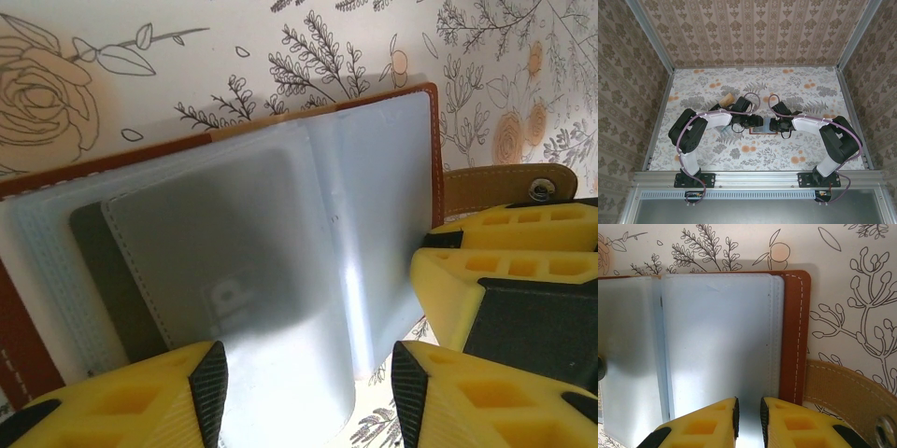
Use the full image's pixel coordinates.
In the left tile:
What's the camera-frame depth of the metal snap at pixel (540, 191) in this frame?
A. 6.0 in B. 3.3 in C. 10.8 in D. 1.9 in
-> A. 6.0 in
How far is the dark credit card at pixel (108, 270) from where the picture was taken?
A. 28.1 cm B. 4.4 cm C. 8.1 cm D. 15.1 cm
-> C. 8.1 cm
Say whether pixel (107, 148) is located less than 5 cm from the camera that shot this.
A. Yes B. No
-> B. No
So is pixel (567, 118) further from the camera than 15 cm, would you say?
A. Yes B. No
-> A. Yes
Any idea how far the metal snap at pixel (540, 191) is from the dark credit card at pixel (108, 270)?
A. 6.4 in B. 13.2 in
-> A. 6.4 in
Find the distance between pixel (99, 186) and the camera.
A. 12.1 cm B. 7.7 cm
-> B. 7.7 cm
